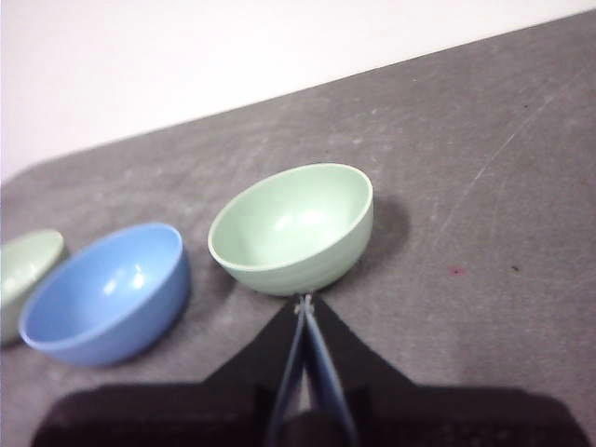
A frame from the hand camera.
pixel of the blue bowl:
108,291
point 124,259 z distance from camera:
0.401 m
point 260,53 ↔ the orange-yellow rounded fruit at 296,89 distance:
Not visible
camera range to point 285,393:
0.088 m
